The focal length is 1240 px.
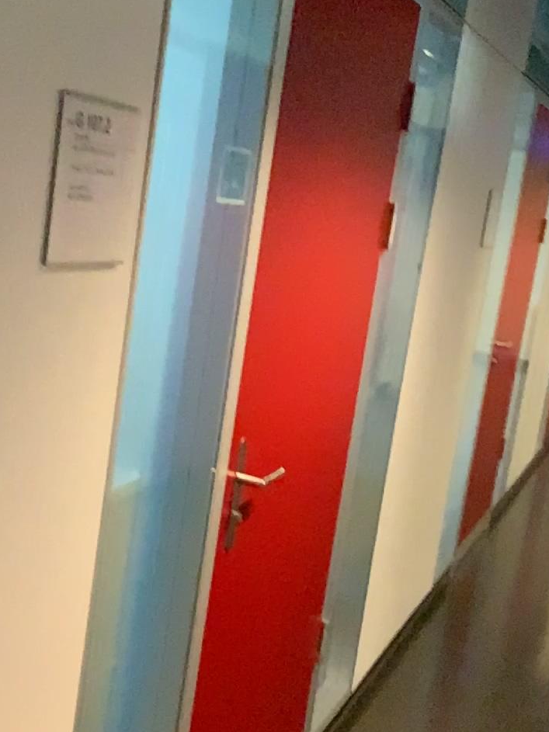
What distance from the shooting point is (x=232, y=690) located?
2729 millimetres

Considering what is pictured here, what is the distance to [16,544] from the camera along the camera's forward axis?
1.65 meters

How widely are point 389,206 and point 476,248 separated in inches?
48.5

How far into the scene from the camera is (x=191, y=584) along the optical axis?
2.41 metres

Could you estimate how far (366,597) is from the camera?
3.96 meters

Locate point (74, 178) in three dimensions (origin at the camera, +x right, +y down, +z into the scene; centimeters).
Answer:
(-26, -24, 162)

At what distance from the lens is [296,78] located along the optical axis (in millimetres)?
2371

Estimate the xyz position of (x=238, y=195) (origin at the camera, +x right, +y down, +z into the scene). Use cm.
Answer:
(-7, -31, 224)

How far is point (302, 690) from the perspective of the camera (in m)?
3.35

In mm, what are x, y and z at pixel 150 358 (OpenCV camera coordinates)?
(-225, -14, 2256)

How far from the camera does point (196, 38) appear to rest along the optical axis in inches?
85.0

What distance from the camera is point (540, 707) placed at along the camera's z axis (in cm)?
417

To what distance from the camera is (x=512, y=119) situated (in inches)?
182
